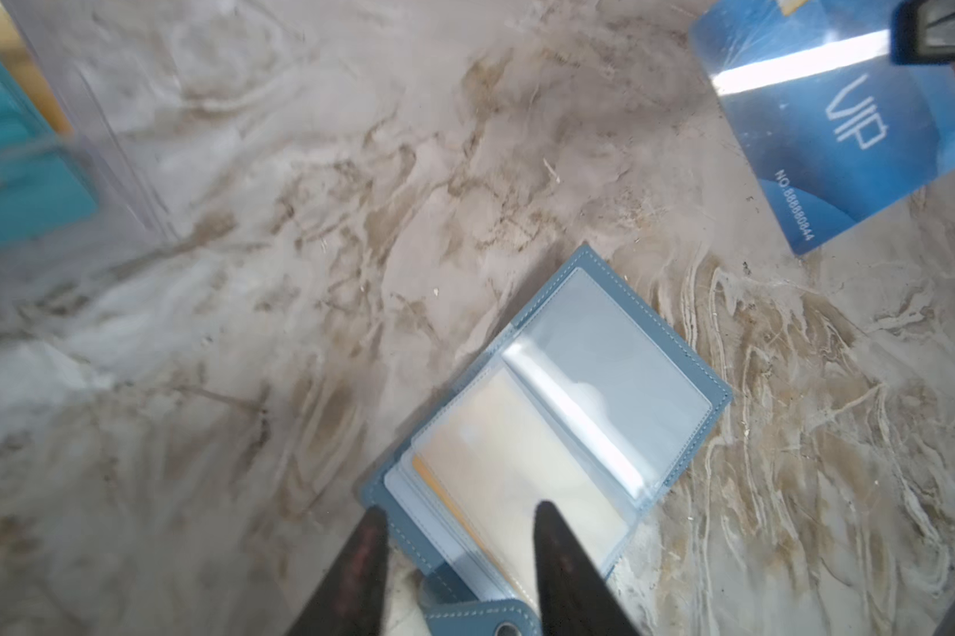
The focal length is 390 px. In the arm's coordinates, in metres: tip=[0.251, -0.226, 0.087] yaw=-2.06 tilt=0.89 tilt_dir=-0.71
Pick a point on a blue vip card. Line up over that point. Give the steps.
Blue vip card: at (852, 127)
Going straight down, the gripper lands at: (418, 506)
Gap right in the picture ≈ 0.114 m
Gap up in the picture ≈ 0.104 m
Picture right, in the arm's axes = (cos(yaw), sin(yaw)) = (cos(-2.06), sin(-2.06)) = (-0.470, -0.883)
Picture up, in the arm's axes = (-sin(yaw), cos(yaw)) = (0.883, -0.470)
Move = gap right × picture right + gap up × picture up = 0.114 × (-0.470, -0.883) + 0.104 × (0.883, -0.470) = (0.038, -0.150) m
Target = tip + move = (0.251, -0.226) + (0.038, -0.150) = (0.289, -0.376) m
Length of the move = √(0.038² + (-0.150)²) = 0.155 m
Already lined up (within 0.02 m)? 0.155 ≥ 0.02, so no
